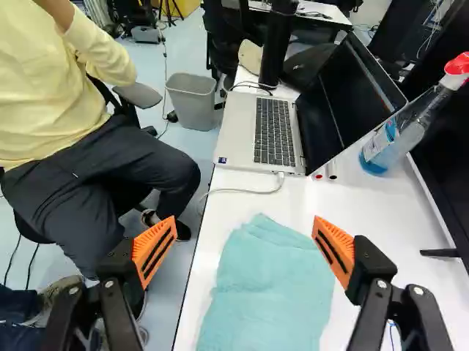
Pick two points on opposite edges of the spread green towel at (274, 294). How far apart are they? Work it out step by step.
Actual span ≈ 18.0 cm
Opposite edges: (216, 278), (330, 311)
Span in pixels = √((330 - 216)² + (311 - 278)²) = 119 px
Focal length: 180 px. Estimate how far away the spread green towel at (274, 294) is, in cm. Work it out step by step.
Depth = focal length × actual span / span in pixels = 180 × 18.0 / 119 = 27.2 cm
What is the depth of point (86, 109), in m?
0.55
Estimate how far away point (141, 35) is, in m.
2.31
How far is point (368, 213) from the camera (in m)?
0.39
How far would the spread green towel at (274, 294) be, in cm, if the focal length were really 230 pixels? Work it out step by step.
Depth = focal length × actual span / span in pixels = 230 × 18.0 / 119 = 34.8 cm
